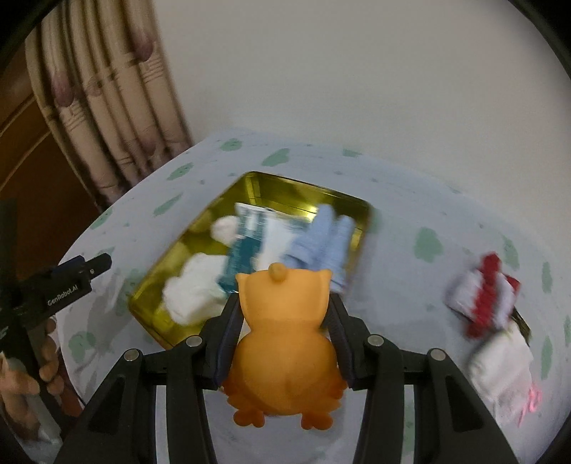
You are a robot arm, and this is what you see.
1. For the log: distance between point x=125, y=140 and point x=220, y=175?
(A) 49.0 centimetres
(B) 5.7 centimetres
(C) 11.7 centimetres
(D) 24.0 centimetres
(A) 49.0 centimetres
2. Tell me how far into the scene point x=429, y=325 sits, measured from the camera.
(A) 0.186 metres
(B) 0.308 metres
(A) 0.186 metres
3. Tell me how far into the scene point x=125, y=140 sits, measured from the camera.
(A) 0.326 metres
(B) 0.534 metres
(B) 0.534 metres
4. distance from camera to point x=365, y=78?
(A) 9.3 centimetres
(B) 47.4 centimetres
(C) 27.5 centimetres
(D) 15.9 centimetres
(C) 27.5 centimetres
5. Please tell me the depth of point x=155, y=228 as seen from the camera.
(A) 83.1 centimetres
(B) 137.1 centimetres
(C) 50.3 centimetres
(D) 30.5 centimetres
(D) 30.5 centimetres
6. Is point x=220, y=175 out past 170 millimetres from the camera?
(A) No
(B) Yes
(B) Yes
